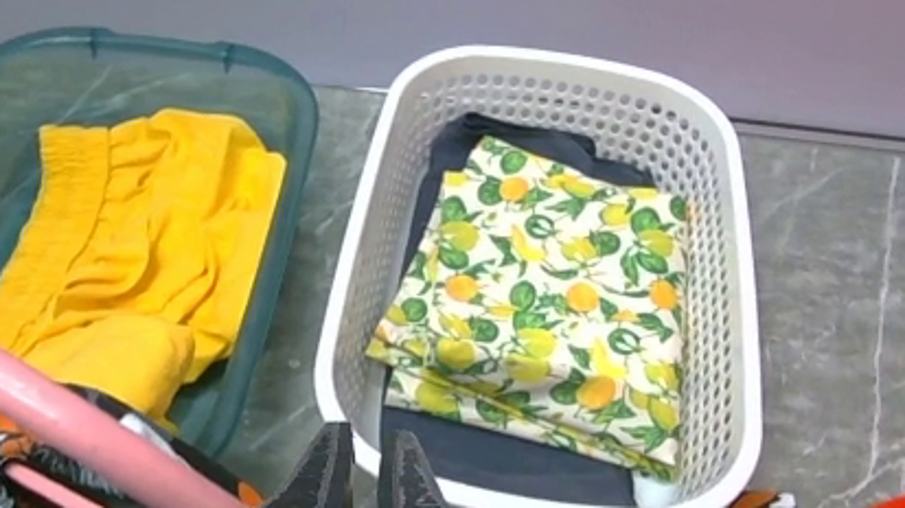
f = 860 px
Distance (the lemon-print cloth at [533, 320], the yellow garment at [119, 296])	0.261 m
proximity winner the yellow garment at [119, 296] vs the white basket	the yellow garment
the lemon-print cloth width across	0.181 m
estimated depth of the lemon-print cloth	0.553 m
